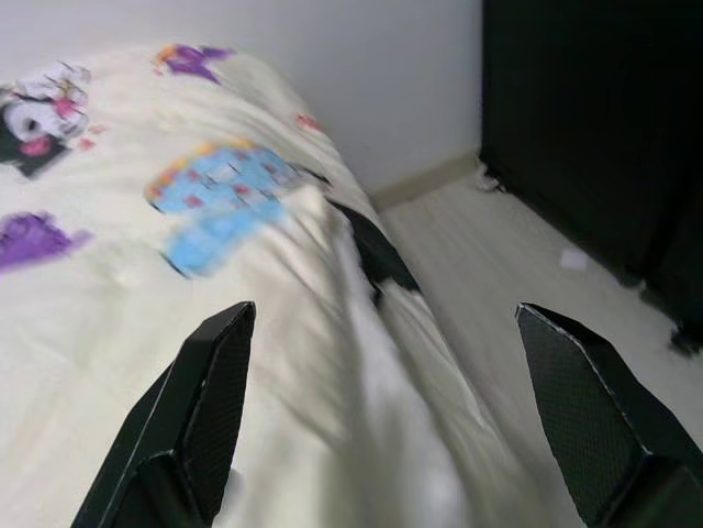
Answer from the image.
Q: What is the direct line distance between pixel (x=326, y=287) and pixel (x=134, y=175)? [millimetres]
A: 320 mm
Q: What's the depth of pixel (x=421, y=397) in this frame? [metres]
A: 0.250 m
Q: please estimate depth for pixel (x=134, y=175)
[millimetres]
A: 471 mm
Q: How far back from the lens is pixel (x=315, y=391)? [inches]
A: 7.8 in
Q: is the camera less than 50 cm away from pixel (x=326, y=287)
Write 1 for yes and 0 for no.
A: 1
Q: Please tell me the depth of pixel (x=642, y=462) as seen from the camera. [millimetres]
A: 66 mm
